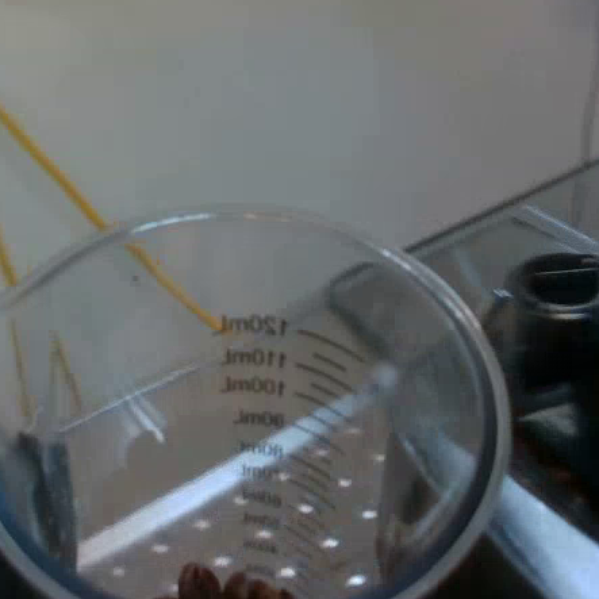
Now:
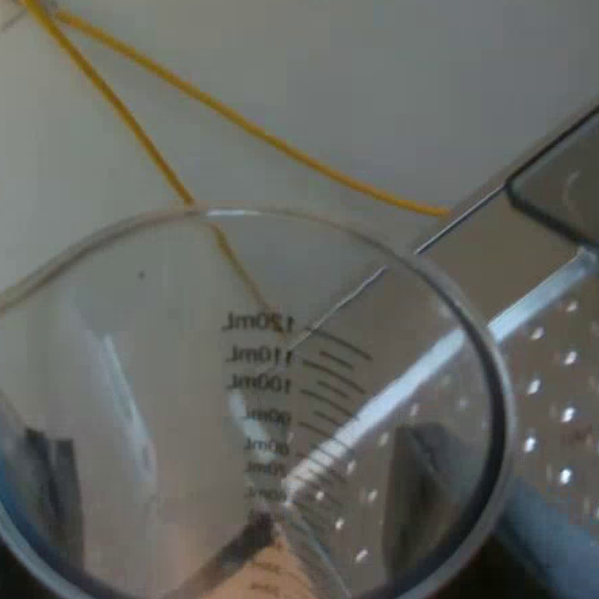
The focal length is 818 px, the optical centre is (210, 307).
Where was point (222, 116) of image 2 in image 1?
[66, 194]
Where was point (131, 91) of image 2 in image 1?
out of view
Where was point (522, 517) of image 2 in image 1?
on the gripper
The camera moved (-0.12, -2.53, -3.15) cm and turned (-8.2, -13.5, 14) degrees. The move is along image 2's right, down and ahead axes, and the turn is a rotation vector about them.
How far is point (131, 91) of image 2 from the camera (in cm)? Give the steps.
In image 1: out of view, so can't triangulate
Depth by eye ~ 100.7 cm
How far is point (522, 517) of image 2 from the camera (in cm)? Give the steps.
In image 1: it moves with the camera, so can't triangulate
Depth by eye ~ 8.9 cm
